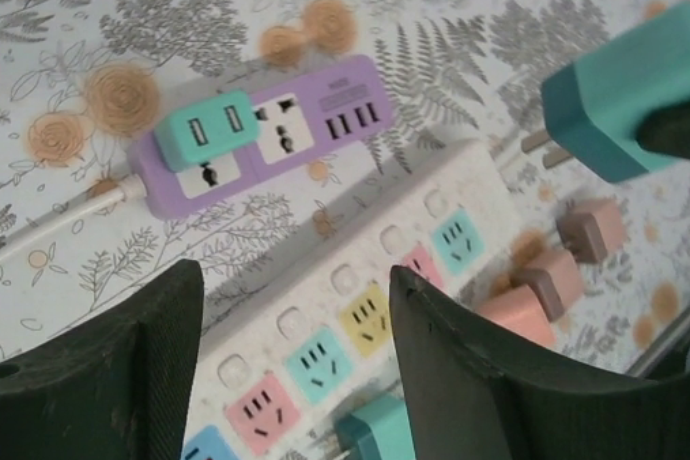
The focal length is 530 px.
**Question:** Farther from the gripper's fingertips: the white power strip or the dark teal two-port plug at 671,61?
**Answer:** the white power strip

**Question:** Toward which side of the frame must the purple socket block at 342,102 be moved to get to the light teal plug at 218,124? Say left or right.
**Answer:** left

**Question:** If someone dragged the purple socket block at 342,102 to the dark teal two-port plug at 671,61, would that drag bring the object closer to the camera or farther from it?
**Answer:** closer

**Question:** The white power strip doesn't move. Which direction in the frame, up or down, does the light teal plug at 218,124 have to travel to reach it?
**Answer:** down

